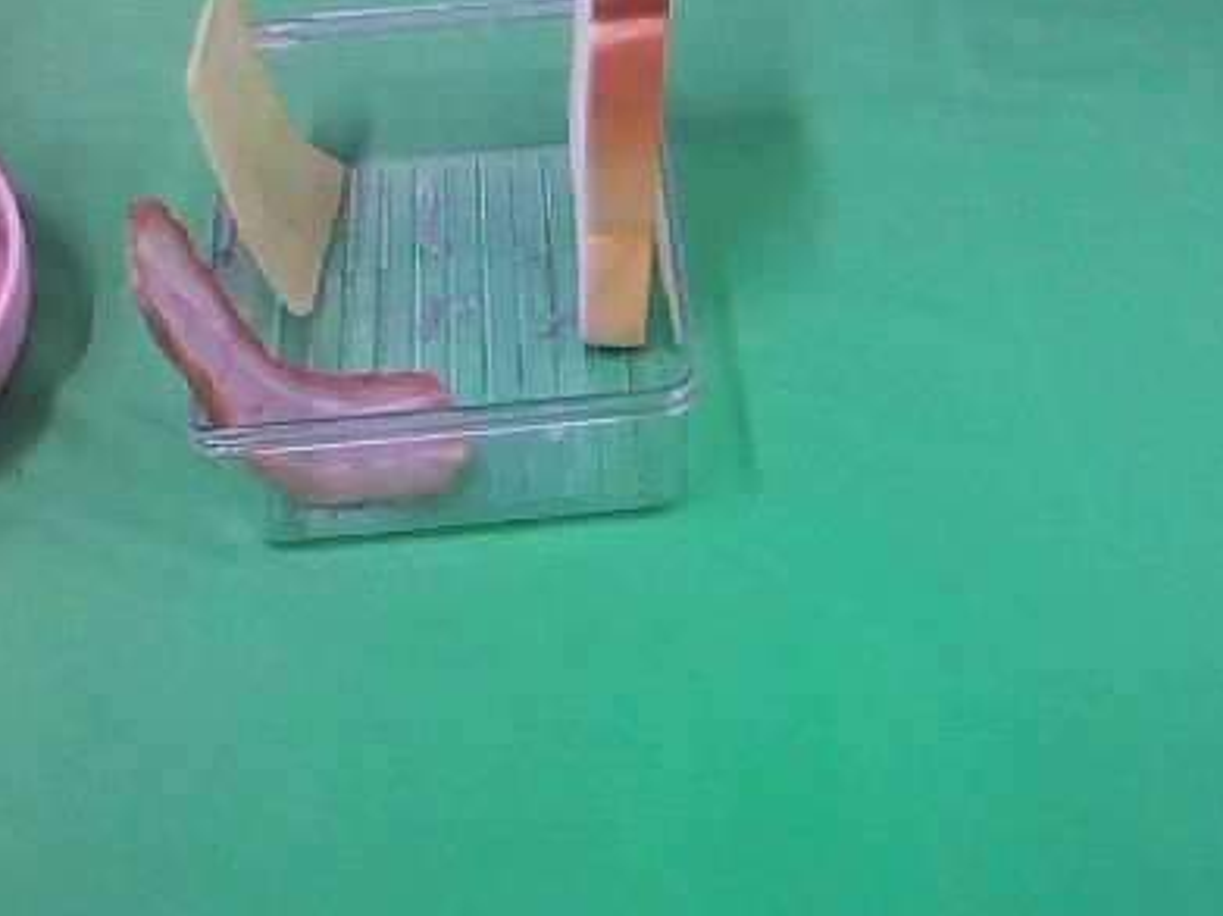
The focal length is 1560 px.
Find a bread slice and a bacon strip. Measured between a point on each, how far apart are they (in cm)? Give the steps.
Bread slice: pixel (636, 70), depth ≈ 40.8 cm
Bacon strip: pixel (239, 382), depth ≈ 41.8 cm
Difference in the image plane ≈ 13.2 cm
Depth difference = 41.8 - 40.8 = 1.0 cm
Total distance = sqrt(difference in the image plane^2 + depth difference^2) = sqrt(13.2^2 + 1.0^2) = 13.2 cm
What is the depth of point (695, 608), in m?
0.42
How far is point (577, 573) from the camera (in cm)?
43.1
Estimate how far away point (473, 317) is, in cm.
49.1
